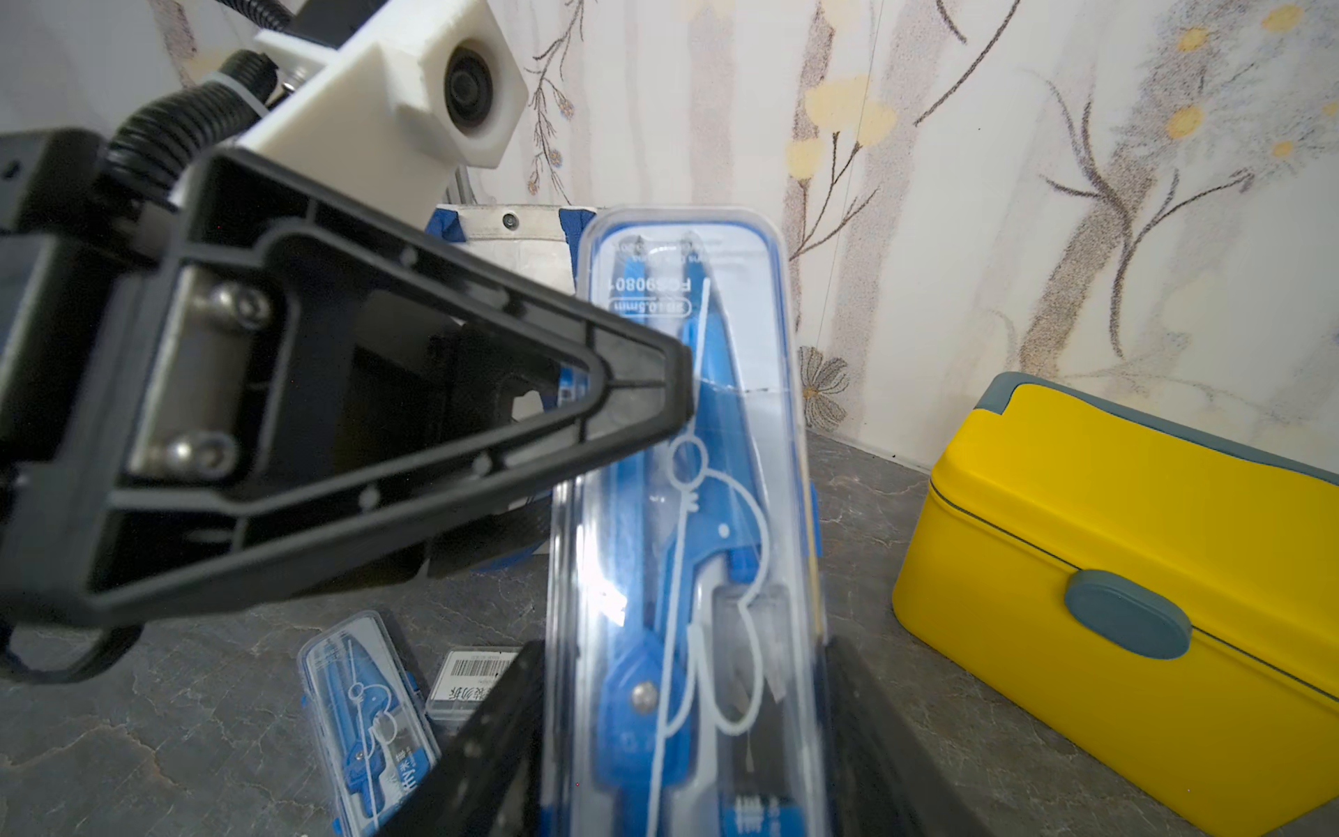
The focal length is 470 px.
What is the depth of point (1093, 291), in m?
0.39
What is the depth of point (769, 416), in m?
0.10
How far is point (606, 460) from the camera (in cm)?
8.1
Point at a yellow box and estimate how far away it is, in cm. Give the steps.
Position in the image: (1071, 486)
Opposite edges: (1095, 757), (1200, 432)
Apparent span = √((1200 − 1095)² + (757 − 432)²) = 342 px
Physical span ≈ 19.6 cm
Distance from the camera = focal length × physical span ÷ apparent span = 470 × 19.6 ÷ 342 = 26.9 cm
